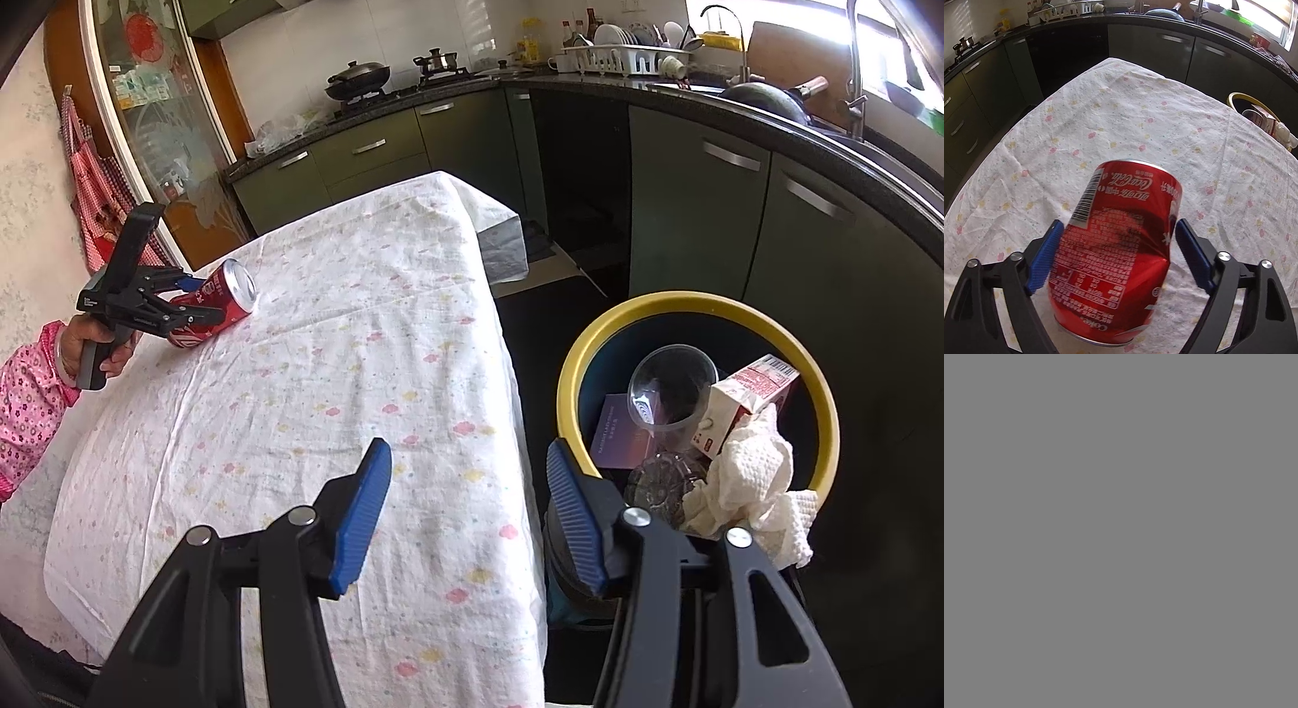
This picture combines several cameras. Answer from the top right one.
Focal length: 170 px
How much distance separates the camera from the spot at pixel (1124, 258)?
7.6 cm

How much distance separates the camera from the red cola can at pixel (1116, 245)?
8.1 cm

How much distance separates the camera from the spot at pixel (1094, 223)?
8.8 cm

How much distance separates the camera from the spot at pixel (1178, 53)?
55.6 cm

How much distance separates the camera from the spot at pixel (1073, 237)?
8.8 cm

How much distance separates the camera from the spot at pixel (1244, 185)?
15.8 cm

